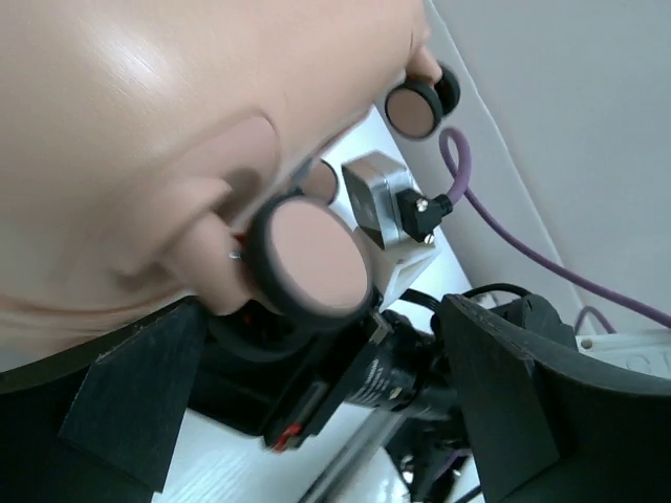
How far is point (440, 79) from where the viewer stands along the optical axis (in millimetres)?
348

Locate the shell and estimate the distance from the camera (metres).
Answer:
[135,114], 0.116 metres

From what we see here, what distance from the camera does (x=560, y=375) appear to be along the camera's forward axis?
7.3 centimetres

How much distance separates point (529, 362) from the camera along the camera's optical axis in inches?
3.27

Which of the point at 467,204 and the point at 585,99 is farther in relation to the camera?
the point at 467,204

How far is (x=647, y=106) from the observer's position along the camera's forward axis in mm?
524

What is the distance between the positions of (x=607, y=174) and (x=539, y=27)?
0.23m

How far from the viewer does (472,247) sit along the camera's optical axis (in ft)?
2.42

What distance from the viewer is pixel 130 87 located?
115mm

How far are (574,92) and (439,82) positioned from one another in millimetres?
334

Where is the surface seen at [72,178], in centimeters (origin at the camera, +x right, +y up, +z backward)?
(-7.1, 2.1, -10.9)

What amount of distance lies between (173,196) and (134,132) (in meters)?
0.02

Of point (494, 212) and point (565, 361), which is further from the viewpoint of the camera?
point (494, 212)

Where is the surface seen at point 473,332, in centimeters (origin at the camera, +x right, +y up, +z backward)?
(3.7, -2.1, -11.3)

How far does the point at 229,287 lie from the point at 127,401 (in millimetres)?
45

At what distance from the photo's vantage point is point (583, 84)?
1.825ft

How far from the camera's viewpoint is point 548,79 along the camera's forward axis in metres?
0.58

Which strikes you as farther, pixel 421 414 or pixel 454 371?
pixel 421 414
